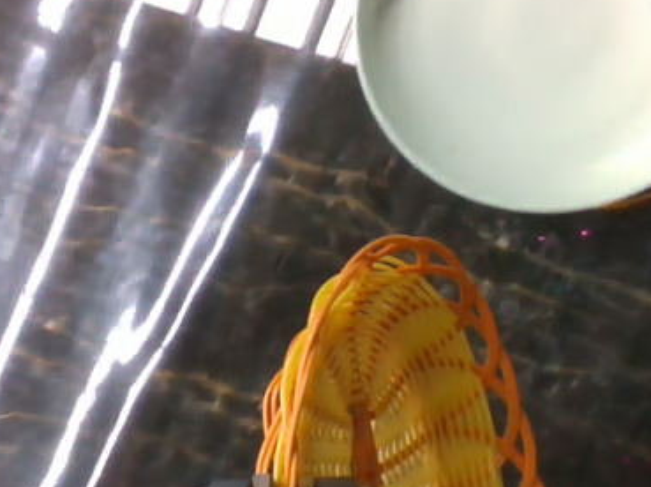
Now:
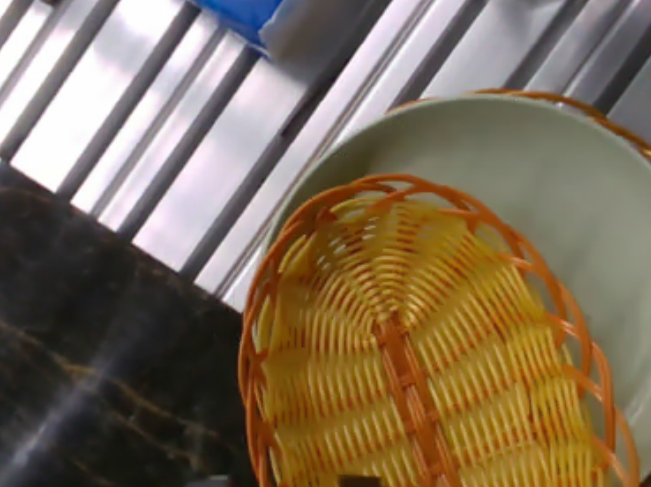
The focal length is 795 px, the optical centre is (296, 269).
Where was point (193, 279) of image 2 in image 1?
[314, 49]
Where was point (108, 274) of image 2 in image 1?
[242, 68]
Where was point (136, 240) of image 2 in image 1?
[258, 32]
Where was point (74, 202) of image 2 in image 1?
[201, 14]
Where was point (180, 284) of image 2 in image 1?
[304, 57]
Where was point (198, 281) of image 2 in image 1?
[318, 50]
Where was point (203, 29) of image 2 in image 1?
out of view
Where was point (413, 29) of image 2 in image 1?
out of view
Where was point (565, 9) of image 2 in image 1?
out of view
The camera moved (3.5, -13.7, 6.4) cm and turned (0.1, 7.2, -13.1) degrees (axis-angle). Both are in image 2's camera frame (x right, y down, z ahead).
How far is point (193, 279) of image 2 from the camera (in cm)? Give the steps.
Same point in image 1: (314, 49)
Lens distortion: small
With the camera's turn undone = (314, 49) rotated by (-0.1, -7.2, 13.1) degrees = (264, 49)
Shift in y = 49 − 279 = -230 px
Pixels from centre = 49 − 269 = -220 px
Depth = (focal length × move down − pixels from centre × move ahead) ÷ shift = (795 × (-13.7) − (-220) × 6.4) ÷ (-230) = (-10891.5 − (-1408)) ÷ (-230) = -9483.5 ÷ (-230) = 41.2 cm
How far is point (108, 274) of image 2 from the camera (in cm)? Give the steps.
Same point in image 1: (242, 68)
Lens distortion: small
With the camera's turn undone = (242, 68) rotated by (-0.1, -7.2, 13.1) degrees = (189, 48)
Shift in y = 48 − 274 = -226 px
Pixels from centre = 48 − 269 = -221 px
Depth = (focal length × move down − pixels from centre × move ahead) ÷ shift = (795 × (-13.7) − (-221) × 6.4) ÷ (-226) = (-10891.5 − (-1414.4)) ÷ (-226) = -9477.1 ÷ (-226) = 41.9 cm
